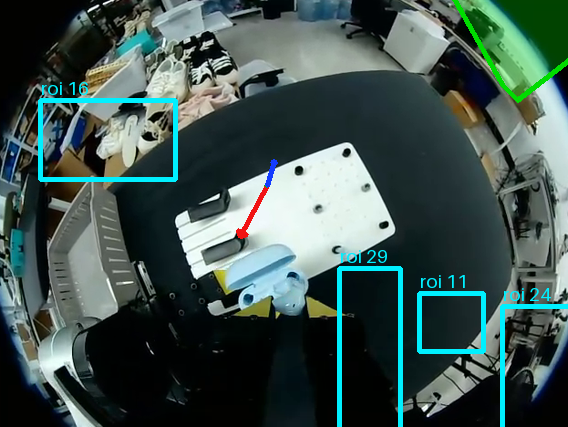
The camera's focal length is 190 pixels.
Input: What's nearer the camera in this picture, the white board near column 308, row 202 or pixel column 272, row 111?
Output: The white board near column 308, row 202.
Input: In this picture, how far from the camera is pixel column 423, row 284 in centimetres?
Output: Around 24.2 centimetres.
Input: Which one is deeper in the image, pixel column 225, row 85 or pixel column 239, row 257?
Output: Pixel column 225, row 85.
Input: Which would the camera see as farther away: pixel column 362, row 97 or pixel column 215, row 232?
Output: Pixel column 362, row 97.
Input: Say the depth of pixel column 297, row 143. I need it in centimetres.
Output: Around 28.9 centimetres.
